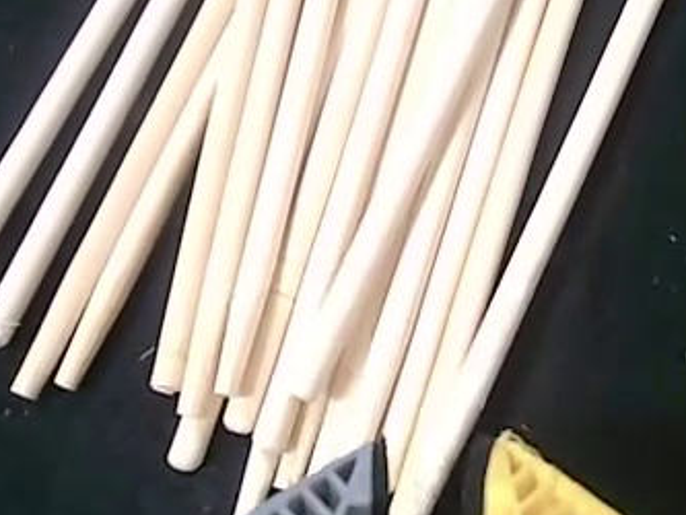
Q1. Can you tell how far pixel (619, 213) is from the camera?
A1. ~14.8 cm

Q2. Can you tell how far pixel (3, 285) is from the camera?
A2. ~16.8 cm

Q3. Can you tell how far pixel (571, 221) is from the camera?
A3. ~14.9 cm

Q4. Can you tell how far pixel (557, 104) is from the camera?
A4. ~15.5 cm

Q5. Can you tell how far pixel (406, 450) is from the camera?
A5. ~14.3 cm

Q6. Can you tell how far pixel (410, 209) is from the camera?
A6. ~15.1 cm

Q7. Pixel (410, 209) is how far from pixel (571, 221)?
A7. ~2.6 cm

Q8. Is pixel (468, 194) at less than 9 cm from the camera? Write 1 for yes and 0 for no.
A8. 0

